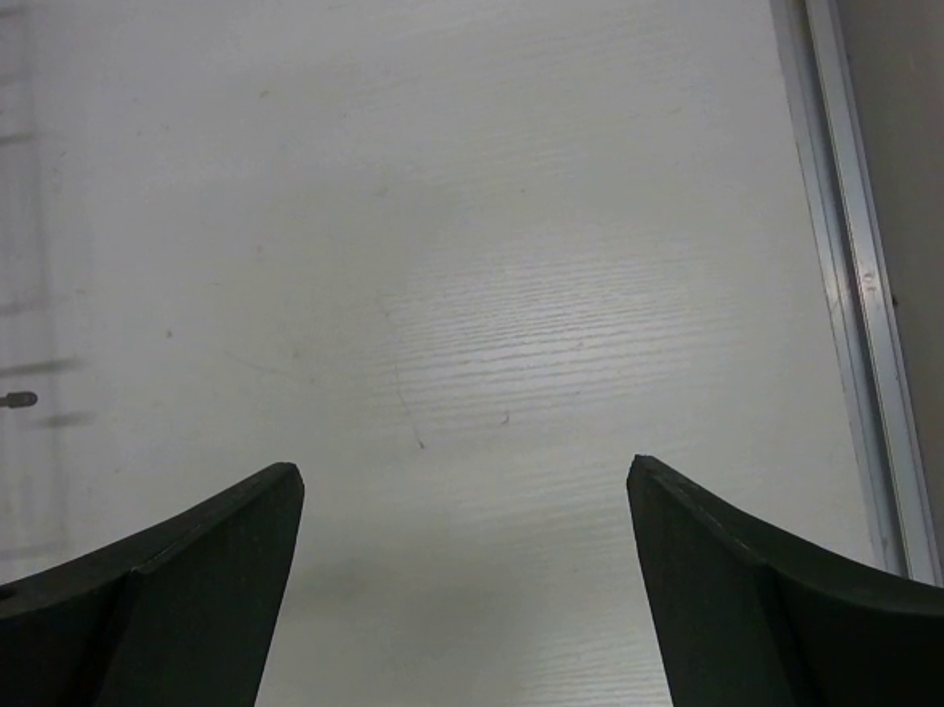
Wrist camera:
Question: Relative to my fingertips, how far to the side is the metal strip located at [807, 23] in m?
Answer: 0.158 to the right

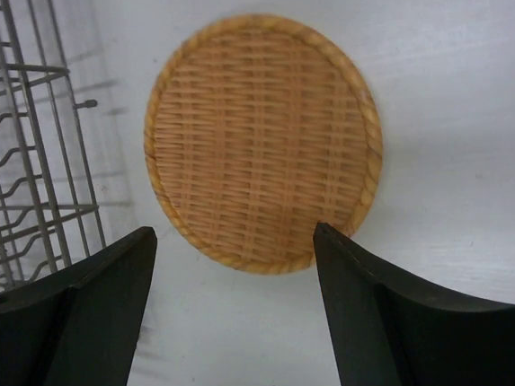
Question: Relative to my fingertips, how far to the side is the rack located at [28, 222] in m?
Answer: 0.232 to the left

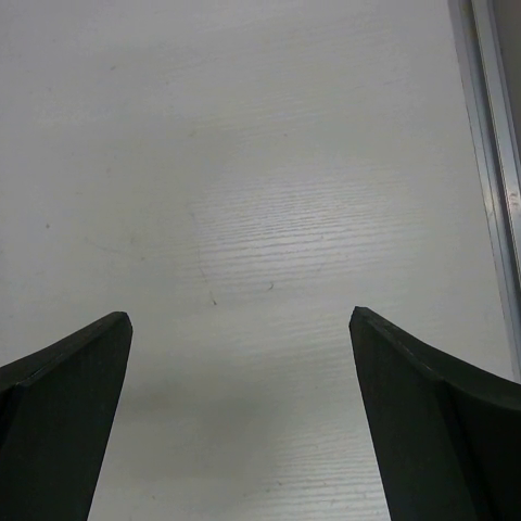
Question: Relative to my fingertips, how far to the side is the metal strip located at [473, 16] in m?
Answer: 0.162 to the right

